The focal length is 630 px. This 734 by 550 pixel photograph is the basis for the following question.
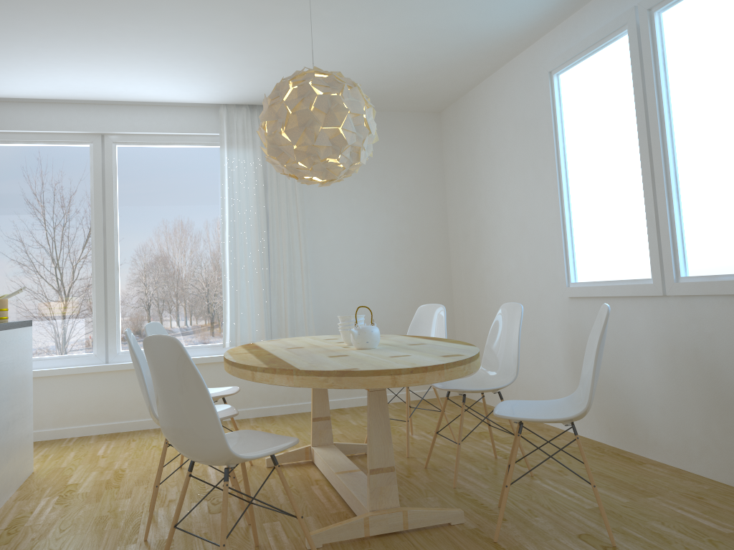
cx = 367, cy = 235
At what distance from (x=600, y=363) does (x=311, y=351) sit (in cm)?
137

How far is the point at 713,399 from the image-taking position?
3071 mm

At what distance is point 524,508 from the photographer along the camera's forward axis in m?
2.84

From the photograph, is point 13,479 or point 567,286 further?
point 567,286

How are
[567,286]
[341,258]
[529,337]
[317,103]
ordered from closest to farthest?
[317,103] → [567,286] → [529,337] → [341,258]

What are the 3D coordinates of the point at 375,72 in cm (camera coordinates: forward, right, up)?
(493, 6, 126)

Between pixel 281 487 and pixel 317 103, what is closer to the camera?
pixel 317 103

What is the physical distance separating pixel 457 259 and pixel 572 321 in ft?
5.97

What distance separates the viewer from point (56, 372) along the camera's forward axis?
4.97 meters

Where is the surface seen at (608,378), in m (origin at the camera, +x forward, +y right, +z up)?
(3.83, 1.46, -0.87)

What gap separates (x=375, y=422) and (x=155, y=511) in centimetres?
126

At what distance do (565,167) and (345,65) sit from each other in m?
1.77

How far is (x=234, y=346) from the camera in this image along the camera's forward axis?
5318 millimetres

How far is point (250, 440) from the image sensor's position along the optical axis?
2.46 meters

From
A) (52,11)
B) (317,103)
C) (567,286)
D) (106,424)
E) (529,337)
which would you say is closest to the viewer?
(317,103)

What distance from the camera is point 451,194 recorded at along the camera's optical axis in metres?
5.99

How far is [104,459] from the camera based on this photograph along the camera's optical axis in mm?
4212

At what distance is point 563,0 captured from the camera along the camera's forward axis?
3.85 meters

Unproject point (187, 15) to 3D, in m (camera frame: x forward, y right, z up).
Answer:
(3.77, -1.07, 1.31)

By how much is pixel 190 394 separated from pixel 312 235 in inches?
143

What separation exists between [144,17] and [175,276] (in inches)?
92.9

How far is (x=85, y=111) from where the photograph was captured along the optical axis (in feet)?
17.3

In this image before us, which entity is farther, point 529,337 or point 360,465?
point 529,337
